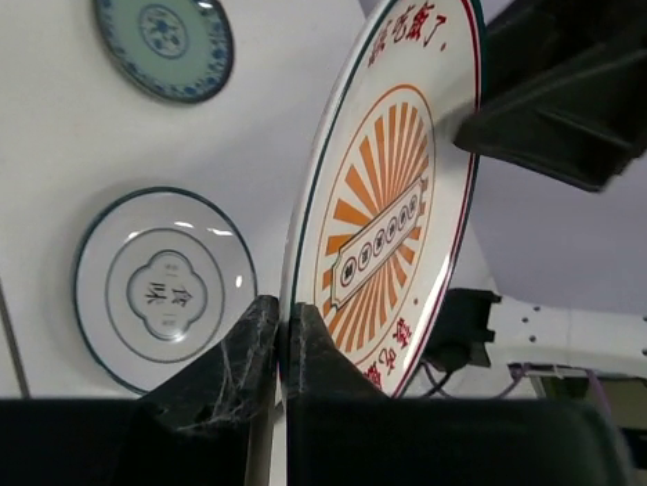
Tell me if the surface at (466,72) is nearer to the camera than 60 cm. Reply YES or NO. YES
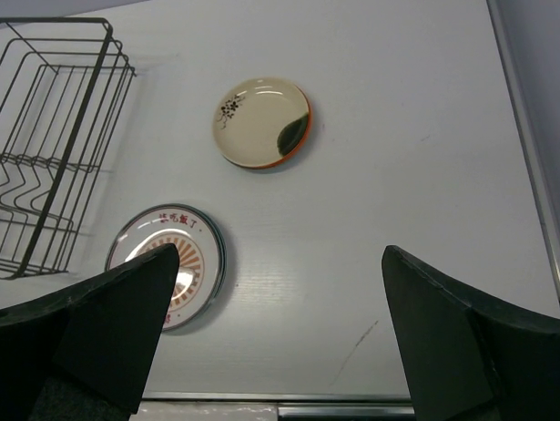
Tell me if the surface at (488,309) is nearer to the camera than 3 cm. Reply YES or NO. NO
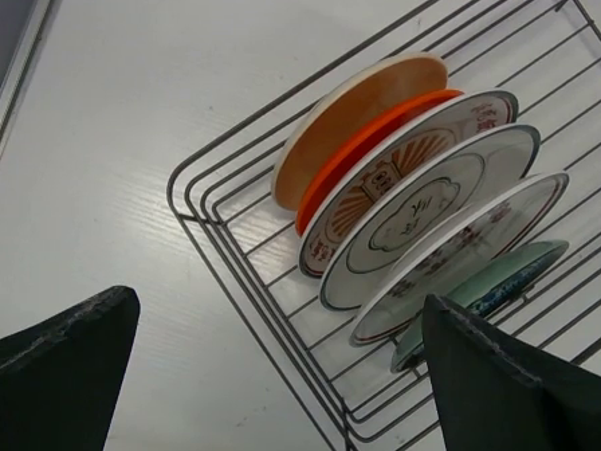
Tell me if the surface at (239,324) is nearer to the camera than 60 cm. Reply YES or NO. YES
